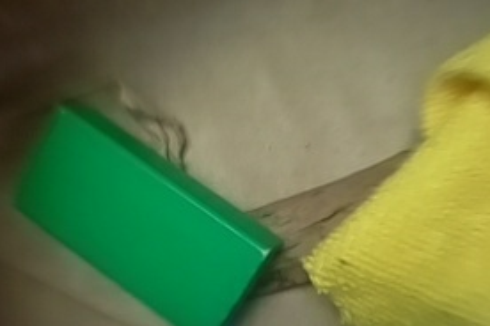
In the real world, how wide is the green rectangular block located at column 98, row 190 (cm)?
approximately 3.1 centimetres

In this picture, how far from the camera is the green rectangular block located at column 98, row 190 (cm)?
approximately 13.9 centimetres

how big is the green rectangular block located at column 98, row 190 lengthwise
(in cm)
approximately 6.2 centimetres

